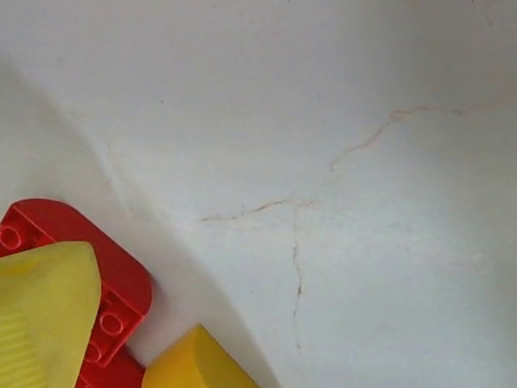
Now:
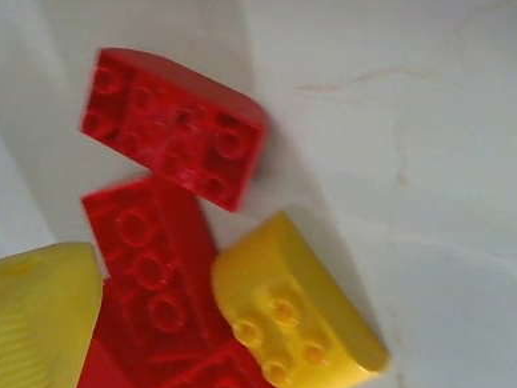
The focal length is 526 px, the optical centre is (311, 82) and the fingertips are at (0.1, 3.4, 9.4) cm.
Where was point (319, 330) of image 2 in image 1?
out of view
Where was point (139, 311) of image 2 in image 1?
out of view
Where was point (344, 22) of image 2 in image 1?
[235, 162]
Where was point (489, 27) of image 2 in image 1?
[359, 163]
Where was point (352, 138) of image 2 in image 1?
[254, 259]
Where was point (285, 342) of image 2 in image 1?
out of view
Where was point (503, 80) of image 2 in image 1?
[376, 205]
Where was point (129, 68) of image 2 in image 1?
[32, 223]
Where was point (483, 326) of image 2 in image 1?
out of view
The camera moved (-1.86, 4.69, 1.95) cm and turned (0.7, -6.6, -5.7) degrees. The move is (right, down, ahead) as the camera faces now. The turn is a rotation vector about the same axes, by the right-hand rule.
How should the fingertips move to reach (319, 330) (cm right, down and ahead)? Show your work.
In image 1: out of view, so can't triangulate
Depth by eye ≈ 16.3 cm
Right of the camera = (x - centre x) * depth / focal length = (319 - 311) * 16.3 / 526 = 0.2 cm
Down from the camera = (y - centre y) * depth / focal length = (330 - 82) * 16.3 / 526 = 7.7 cm
From the fingertips = (right, down, depth) - fingertips = (0.2, 7.7, 16.3) - (0.1, 3.4, 9.4) = (0.1, 4.3, 6.9) cm
Would the fingertips close on that exact spot? no
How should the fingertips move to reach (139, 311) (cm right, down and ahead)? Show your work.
In image 1: out of view, so can't triangulate
Depth by eye ≈ 18.4 cm
Right of the camera = (x - centre x) * depth / focal length = (139 - 311) * 18.4 / 526 = -6.0 cm
Down from the camera = (y - centre y) * depth / focal length = (311 - 82) * 18.4 / 526 = 8.0 cm
From the fingertips = (right, down, depth) - fingertips = (-6.0, 8.0, 18.4) - (0.1, 3.4, 9.4) = (-6.1, 4.6, 9.0) cm
Would the fingertips close on that exact spot? no
